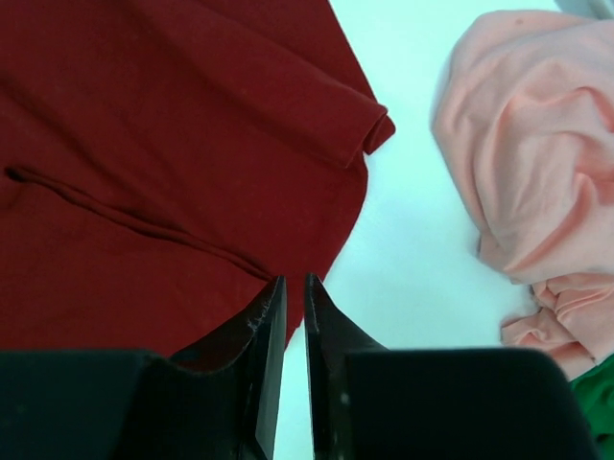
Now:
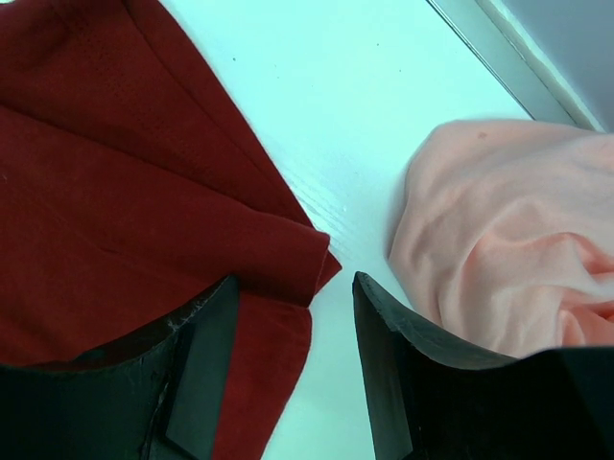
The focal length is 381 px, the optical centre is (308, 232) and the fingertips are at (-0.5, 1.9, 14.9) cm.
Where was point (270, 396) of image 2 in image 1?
[333, 231]
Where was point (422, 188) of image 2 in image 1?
[466, 62]
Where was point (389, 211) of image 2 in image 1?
[436, 86]
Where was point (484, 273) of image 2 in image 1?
[514, 127]
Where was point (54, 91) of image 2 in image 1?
out of view
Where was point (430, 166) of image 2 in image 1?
[473, 44]
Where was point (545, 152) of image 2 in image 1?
[570, 28]
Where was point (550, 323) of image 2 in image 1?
[567, 168]
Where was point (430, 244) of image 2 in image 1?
[470, 108]
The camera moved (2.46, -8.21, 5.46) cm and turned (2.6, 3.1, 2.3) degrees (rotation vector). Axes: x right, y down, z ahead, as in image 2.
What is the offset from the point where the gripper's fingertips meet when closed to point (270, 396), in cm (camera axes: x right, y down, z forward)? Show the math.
Same point in image 1: (333, 231)
Lens distortion: small
Corrected for the turn = (333, 231) rotated by (-2.6, -3.1, -2.3) degrees = (313, 248)
Disparity in y = 248 − 396 = -148 px
Pixels from centre = 248 − 232 = 16 px
Depth = (focal length × move down − pixels from centre × move ahead) ÷ disparity = (381 × (-8.21) − 16 × 5.46) ÷ (-148) = (-3128.01 − 87.36) ÷ (-148) = -3215.37 ÷ (-148) = 21.7 cm
Right of the camera = (x − centre x) × depth ÷ focal length = (270 − 308) × 21.7 ÷ 381 = -2.2 cm
Down from the camera = (y − centre y) × depth ÷ focal length = (396 − 232) × 21.7 ÷ 381 = 9.3 cm
Offset = (right, down, depth) − fingertips = (-2.2, 9.3, 21.7) − (-0.5, 1.9, 14.9) = (-1.7, 7.4, 6.8) cm
Would closing now pinch that exact spot? no
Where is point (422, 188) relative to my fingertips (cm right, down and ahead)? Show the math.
Same point in image 1: (466, 62)
Lens distortion: small
Corrected for the turn = (466, 62) rotated by (-2.6, -3.1, -2.3) degrees = (433, 80)
Disparity in y = 80 − 188 = -108 px
Pixels from centre = 80 − 232 = -152 px
Depth = (focal length × move down − pixels from centre × move ahead) ÷ disparity = (381 × (-8.21) − (-152) × 5.46) ÷ (-108) = (-3128.01 − (-829.92)) ÷ (-108) = -2298.09 ÷ (-108) = 21.3 cm
Right of the camera = (x − centre x) × depth ÷ focal length = (422 − 308) × 21.3 ÷ 381 = 6.4 cm
Down from the camera = (y − centre y) × depth ÷ focal length = (188 − 232) × 21.3 ÷ 381 = -2.5 cm
Offset = (right, down, depth) − fingertips = (6.4, -2.5, 21.3) − (-0.5, 1.9, 14.9) = (6.9, -4.4, 6.4) cm
Would closing now pinch that exact spot? no
